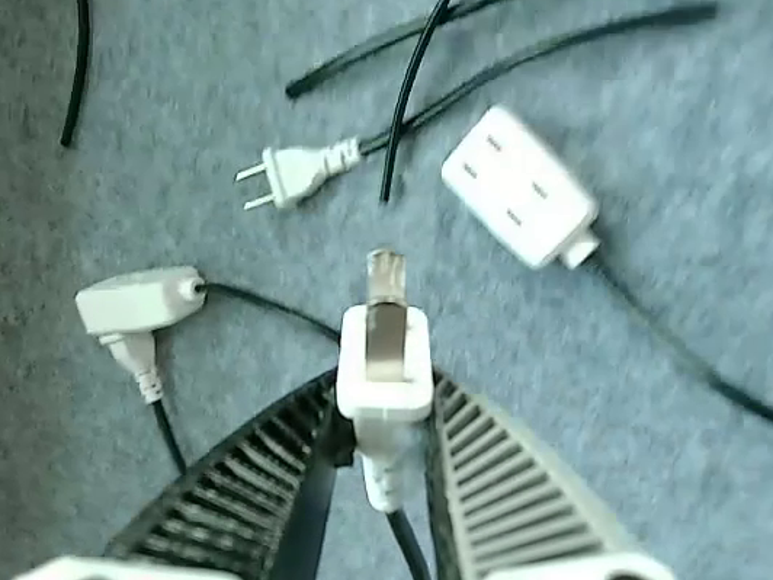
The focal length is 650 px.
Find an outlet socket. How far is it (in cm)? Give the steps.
Location: (519, 185)
Edge pixels: (467, 133), (585, 260)
Span in the image = √((585 − 467)² + (260 − 133)²) = 173 px
Actual span ≈ 5.9 cm
Depth = focal length × actual span ÷ span in the image = 650 × 5.9 ÷ 173 = 22.2 cm
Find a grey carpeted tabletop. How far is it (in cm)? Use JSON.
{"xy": [744, 202], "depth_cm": 20.8}
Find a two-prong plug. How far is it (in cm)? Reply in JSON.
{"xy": [384, 340], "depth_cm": 11.9}
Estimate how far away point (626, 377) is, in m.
0.231
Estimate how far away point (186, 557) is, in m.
0.082
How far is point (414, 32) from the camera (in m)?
0.238
